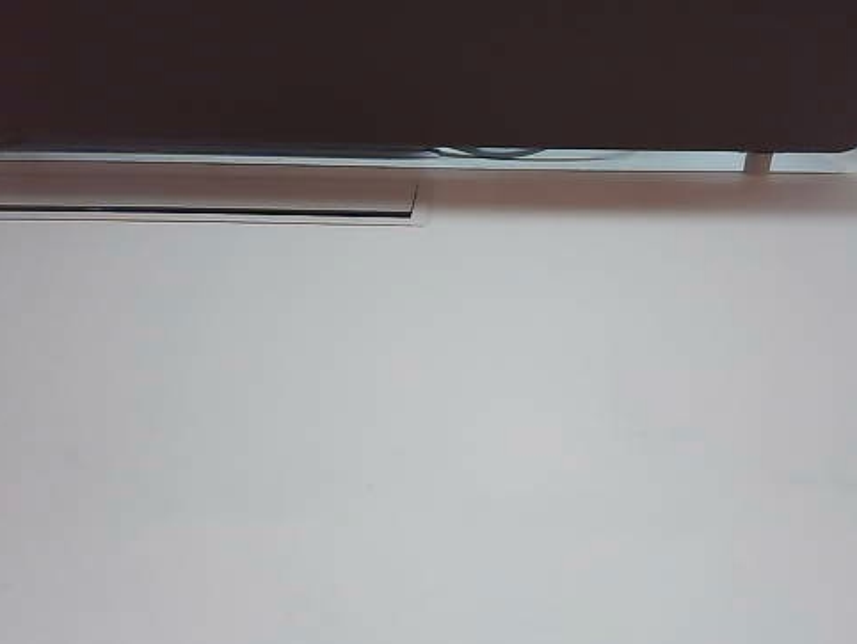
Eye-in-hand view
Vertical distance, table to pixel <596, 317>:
0.0 inches
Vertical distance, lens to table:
8.6 inches
